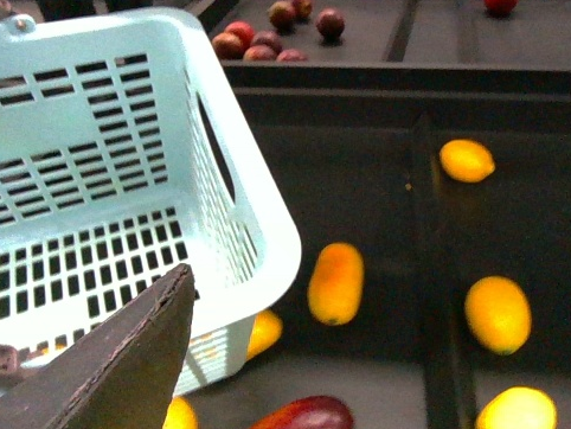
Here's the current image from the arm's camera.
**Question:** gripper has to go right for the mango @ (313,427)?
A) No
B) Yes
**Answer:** A

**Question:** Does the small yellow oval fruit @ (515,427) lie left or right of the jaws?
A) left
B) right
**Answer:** B

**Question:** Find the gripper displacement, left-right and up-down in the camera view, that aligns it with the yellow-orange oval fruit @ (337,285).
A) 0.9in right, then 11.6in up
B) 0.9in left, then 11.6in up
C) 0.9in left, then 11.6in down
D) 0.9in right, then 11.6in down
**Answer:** C

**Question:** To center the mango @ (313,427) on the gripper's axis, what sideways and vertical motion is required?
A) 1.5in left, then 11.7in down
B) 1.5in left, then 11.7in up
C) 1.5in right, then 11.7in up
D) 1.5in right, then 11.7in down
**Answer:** A

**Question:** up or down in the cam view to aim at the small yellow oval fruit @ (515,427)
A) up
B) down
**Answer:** B

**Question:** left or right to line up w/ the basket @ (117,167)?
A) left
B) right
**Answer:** A

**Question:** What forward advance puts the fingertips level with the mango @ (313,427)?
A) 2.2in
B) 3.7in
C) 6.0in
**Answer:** C

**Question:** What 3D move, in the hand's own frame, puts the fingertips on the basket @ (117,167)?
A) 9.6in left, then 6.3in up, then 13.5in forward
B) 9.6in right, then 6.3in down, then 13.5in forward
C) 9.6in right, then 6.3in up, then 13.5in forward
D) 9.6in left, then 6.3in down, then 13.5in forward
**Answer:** D

